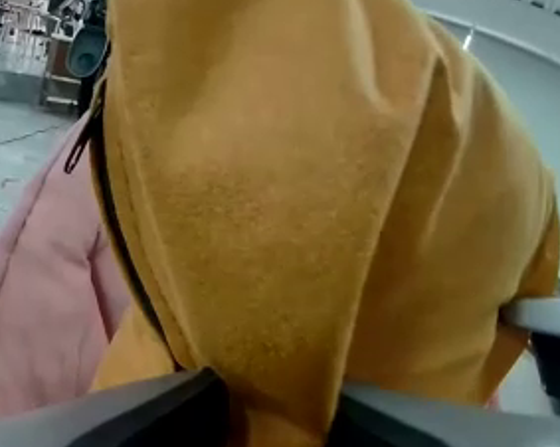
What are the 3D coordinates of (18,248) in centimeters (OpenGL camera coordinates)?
(-23.4, -2.2, -21.2)

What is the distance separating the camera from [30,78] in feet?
7.944

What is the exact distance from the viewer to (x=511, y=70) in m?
2.633

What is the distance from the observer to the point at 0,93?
2.239m

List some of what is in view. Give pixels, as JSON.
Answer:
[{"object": "yellow pillow", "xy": [295, 180]}]

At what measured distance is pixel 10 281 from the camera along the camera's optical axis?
0.198m

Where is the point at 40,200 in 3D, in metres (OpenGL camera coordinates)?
(-0.231, 0.023, -0.238)

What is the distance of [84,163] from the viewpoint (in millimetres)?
271

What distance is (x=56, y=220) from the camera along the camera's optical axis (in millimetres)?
240

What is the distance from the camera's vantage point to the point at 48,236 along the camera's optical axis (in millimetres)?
231

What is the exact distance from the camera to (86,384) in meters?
0.210
